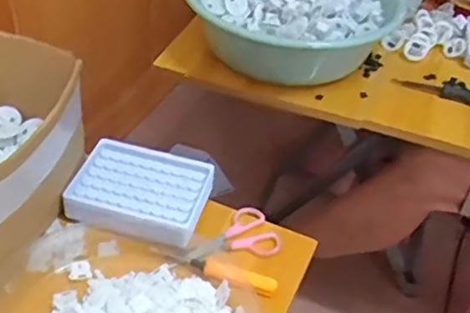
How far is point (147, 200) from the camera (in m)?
0.611
